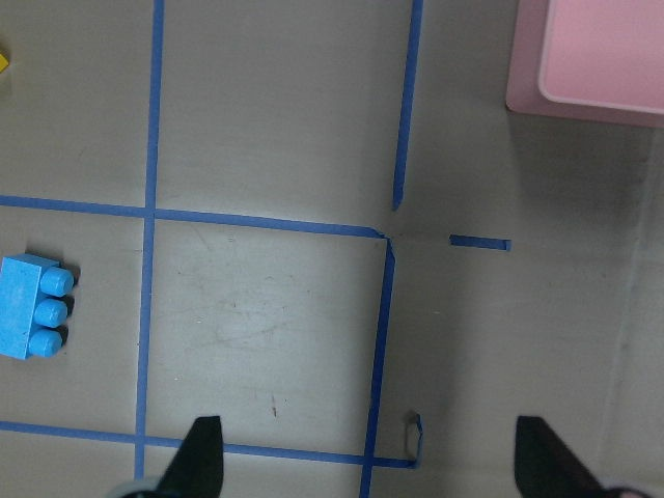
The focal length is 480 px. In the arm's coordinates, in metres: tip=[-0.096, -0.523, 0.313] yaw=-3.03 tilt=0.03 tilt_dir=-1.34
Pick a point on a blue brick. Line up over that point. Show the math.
Blue brick: pixel (33, 280)
Spot straight below the gripper: (351, 281)
Offset right in the picture ≈ -0.299 m
Offset up in the picture ≈ 0.011 m
Picture right, in the arm's axes = (cos(yaw), sin(yaw)) = (cos(-3.03), sin(-3.03)) = (-0.994, -0.111)
Picture up, in the arm's axes = (-sin(yaw), cos(yaw)) = (0.111, -0.994)
Move = offset right × picture right + offset up × picture up = -0.299 × (-0.994, -0.111) + 0.011 × (0.111, -0.994) = (0.298, 0.022) m
New position = tip + move = (-0.096, -0.523) + (0.298, 0.022) = (0.202, -0.501) m
Length of the move = √(0.298² + 0.022²) = 0.299 m
Lined up before the move (within 0.02 m)? 0.299 ≥ 0.02, so no
